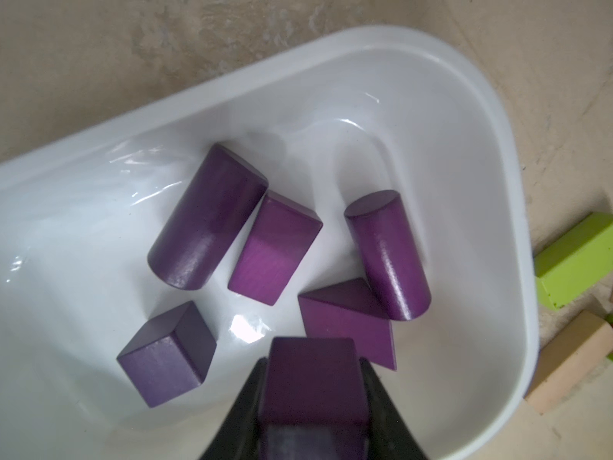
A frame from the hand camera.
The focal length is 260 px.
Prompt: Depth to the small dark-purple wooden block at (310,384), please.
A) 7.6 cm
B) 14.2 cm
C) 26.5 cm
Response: A

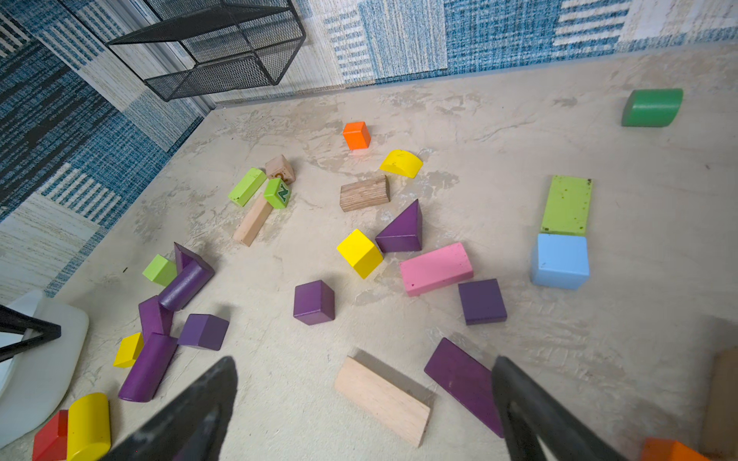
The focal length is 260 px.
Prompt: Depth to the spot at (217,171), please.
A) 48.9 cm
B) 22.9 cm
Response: A

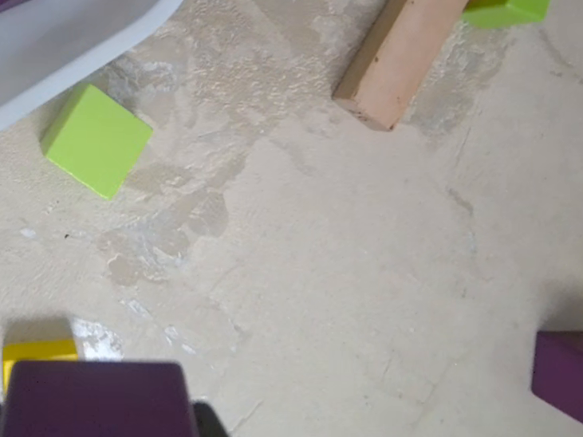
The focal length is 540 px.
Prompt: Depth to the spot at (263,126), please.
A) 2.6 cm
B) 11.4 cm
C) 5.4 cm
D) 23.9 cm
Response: D

